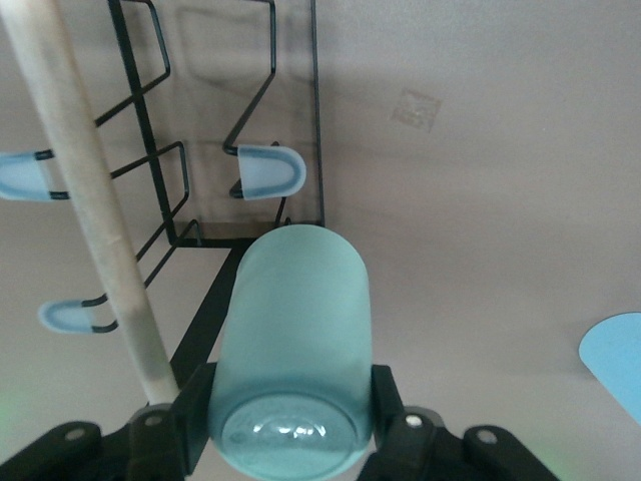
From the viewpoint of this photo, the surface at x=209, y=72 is 0.27 meters away.
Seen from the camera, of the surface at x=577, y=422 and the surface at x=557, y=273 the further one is the surface at x=577, y=422.
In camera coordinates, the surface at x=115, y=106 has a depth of 0.28 meters.
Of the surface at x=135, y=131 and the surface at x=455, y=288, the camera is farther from the surface at x=455, y=288.
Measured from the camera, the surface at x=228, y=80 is 0.27 meters away.
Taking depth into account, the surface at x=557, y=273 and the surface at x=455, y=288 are 0.09 meters apart.
